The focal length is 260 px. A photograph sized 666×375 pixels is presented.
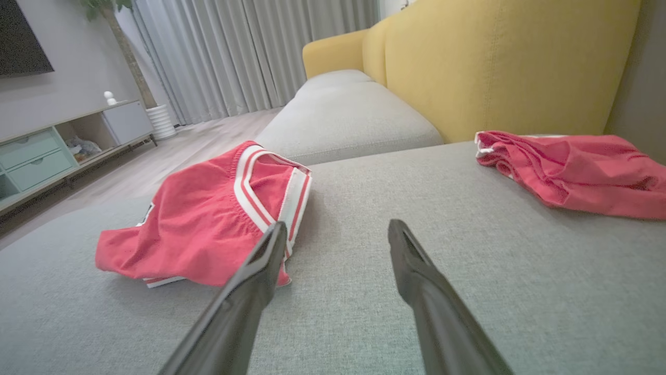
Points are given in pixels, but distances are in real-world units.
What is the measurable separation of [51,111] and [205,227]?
117.63 inches

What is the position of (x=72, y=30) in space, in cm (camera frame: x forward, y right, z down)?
(222.9, -244.7, -167.1)

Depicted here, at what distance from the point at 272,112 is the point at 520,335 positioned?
136.32 inches

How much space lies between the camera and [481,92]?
0.536 metres

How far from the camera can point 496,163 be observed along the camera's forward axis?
0.322 m

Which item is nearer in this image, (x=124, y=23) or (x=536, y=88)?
(x=536, y=88)

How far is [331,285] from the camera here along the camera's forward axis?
0.680 ft

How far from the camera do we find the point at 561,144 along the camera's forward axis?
223 mm

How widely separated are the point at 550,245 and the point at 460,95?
0.506 metres

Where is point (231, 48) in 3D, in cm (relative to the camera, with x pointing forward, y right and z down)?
(322.4, -130.4, -204.0)

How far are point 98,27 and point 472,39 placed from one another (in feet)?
12.133

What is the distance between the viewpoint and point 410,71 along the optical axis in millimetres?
967

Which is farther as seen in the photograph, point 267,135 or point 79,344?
point 267,135

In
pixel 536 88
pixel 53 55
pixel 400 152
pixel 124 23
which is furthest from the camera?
pixel 124 23

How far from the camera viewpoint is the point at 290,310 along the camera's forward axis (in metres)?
0.195

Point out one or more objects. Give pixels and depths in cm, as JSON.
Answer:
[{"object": "low cabinet", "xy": [51, 151], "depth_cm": 171.7}]

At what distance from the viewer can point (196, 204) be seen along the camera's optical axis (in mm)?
227

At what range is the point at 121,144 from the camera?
230.3 centimetres
